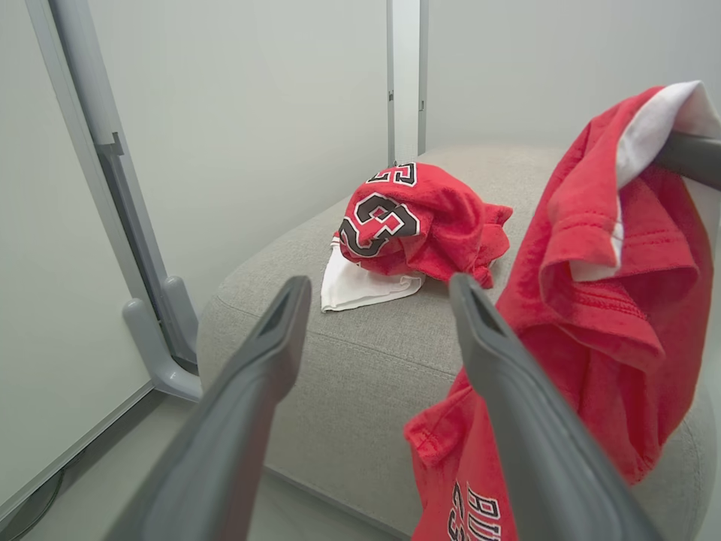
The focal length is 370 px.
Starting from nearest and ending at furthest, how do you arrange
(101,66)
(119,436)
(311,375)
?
(311,375), (101,66), (119,436)

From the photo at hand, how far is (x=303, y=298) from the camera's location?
9.9cm

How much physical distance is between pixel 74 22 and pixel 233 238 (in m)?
0.441

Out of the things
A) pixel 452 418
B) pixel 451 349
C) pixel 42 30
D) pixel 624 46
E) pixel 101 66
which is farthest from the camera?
pixel 624 46

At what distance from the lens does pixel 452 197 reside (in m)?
0.330

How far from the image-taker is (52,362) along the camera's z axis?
549 millimetres

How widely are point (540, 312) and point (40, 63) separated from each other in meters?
0.640

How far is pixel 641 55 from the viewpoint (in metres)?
0.966

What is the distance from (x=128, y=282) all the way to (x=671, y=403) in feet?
2.347

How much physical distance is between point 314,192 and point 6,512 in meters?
0.868

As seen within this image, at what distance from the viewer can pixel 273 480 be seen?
596mm

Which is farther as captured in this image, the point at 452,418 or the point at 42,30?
the point at 42,30

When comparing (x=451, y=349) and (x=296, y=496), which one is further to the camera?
(x=296, y=496)

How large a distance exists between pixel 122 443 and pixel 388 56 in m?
1.382

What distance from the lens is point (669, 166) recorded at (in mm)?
151

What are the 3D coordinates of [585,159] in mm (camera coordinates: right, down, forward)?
(88, -44, 135)

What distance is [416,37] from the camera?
128.9cm

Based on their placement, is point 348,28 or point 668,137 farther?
point 348,28

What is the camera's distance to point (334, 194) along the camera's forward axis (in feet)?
3.869

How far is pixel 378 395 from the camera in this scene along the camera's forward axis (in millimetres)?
342

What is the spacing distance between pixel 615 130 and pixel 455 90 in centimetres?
135.2

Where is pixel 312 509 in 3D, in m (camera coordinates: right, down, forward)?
(-0.069, 0.355, 0.553)

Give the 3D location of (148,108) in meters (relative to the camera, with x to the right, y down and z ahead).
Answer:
(-0.341, -0.261, 0.602)
